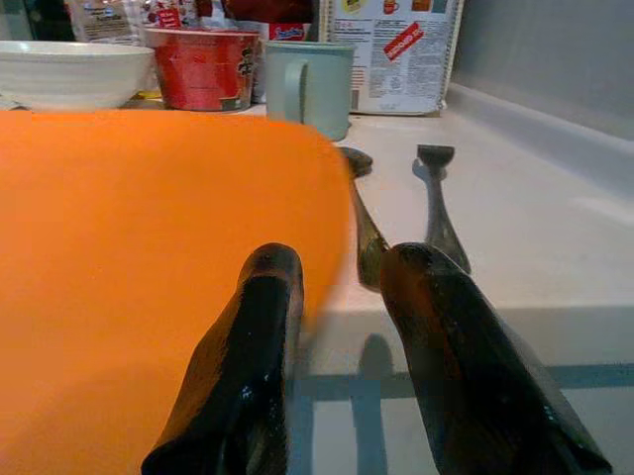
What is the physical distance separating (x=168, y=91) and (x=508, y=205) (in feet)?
1.268

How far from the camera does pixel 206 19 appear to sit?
0.532m

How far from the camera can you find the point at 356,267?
0.581ft

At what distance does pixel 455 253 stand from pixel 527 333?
45 millimetres

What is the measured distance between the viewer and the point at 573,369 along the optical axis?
0.190m

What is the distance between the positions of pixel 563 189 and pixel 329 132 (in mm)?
194

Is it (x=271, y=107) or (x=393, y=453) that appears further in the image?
(x=271, y=107)

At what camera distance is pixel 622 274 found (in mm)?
184

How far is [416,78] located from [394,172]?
22.7 centimetres

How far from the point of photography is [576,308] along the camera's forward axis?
163mm

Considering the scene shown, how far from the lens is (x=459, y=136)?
1.361ft

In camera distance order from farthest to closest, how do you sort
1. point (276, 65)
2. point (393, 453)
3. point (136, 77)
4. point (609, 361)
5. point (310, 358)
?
point (136, 77) → point (276, 65) → point (393, 453) → point (609, 361) → point (310, 358)

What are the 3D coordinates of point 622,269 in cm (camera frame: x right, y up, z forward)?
(14.5, -1.8, 18.8)

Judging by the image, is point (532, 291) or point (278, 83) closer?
point (532, 291)

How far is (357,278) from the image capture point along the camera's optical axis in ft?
0.557

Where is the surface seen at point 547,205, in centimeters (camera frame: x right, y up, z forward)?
(14.8, 1.7, 25.5)

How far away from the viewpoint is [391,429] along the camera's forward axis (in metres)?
0.209

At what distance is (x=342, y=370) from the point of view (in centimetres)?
16.6

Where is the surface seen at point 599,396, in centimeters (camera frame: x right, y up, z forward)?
(15.1, -8.8, 21.1)

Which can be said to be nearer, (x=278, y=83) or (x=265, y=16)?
(x=278, y=83)

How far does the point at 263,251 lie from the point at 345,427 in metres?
0.147

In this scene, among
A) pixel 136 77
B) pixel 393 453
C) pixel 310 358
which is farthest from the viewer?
pixel 136 77
